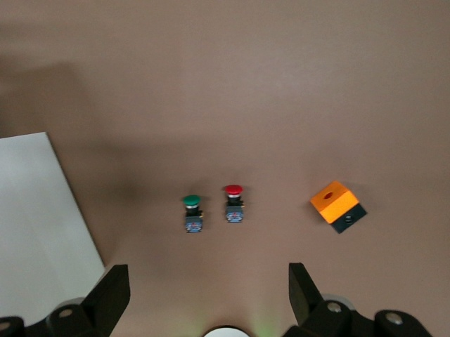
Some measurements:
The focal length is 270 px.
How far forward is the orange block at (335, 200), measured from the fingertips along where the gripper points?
36.6 centimetres
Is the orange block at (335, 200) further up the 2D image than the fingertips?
yes
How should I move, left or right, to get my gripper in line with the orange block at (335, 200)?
right
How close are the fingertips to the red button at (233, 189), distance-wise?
41.8 centimetres
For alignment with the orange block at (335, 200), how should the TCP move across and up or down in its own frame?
22.8 centimetres right, then 4.4 centimetres down
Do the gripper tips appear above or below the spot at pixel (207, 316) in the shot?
above
